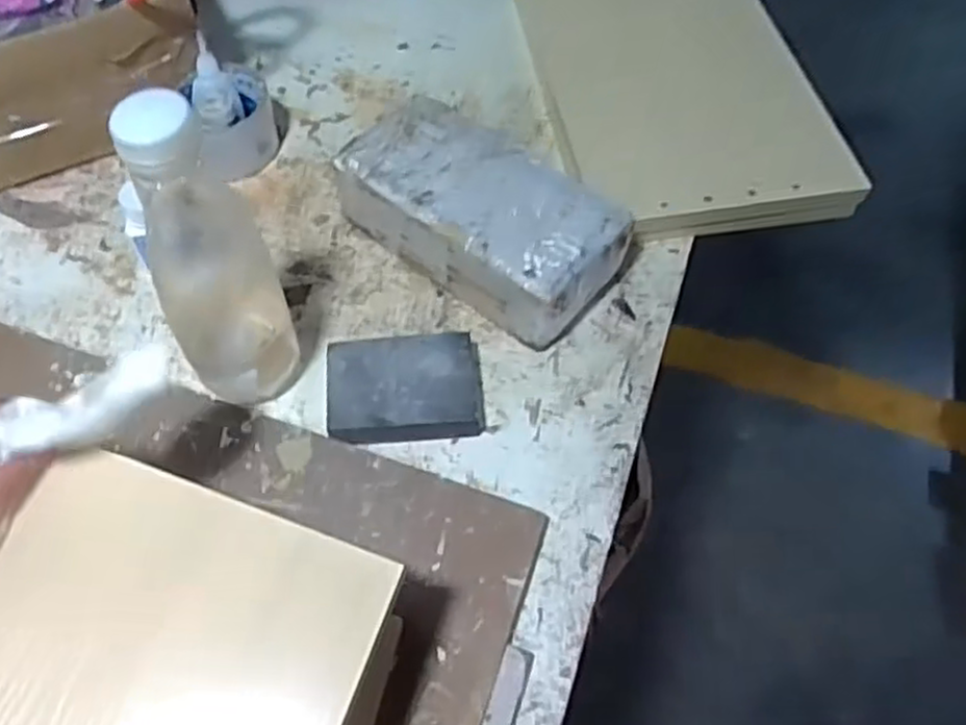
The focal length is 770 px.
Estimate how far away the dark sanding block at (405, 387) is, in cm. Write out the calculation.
Opposite edges: (326, 389), (483, 390)
Actual size ~ 10.5 cm
Apparent size = sqrt((483 - 326)**2 + (390 - 389)**2) = 157 px
Distance = focal length * actual size / apparent size = 770 * 10.5 / 157 = 51.5 cm
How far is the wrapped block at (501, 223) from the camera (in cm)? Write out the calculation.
Opposite edges: (362, 132), (601, 292)
Actual size ~ 21.1 cm
Apparent size = sqrt((601 - 362)**2 + (292 - 132)**2) = 288 px
Distance = focal length * actual size / apparent size = 770 * 21.1 / 288 = 56.4 cm
